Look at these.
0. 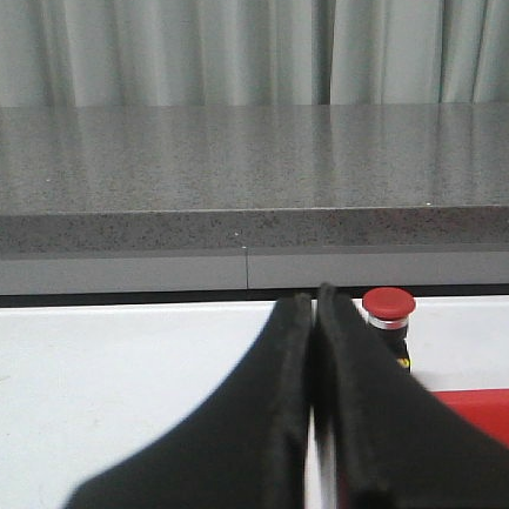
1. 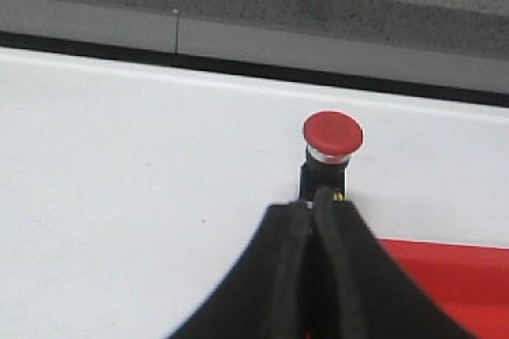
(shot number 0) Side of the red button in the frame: right.
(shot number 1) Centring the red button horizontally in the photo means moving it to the left.
